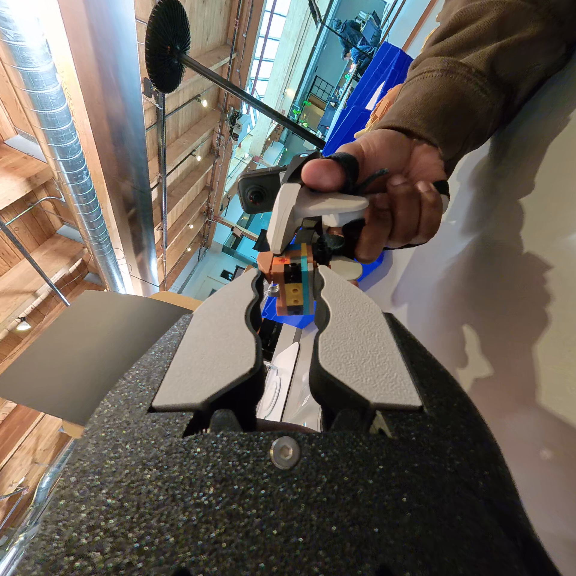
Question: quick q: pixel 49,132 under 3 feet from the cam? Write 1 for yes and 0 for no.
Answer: 0

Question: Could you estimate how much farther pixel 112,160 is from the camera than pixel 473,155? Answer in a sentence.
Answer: I'd say 7 feet.

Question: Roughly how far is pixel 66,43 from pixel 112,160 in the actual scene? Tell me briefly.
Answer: Around 3 feet, point to point.

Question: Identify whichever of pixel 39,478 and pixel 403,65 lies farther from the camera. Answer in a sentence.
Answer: It's pixel 39,478.

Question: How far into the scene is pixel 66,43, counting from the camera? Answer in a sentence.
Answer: The camera is 6 feet from pixel 66,43.

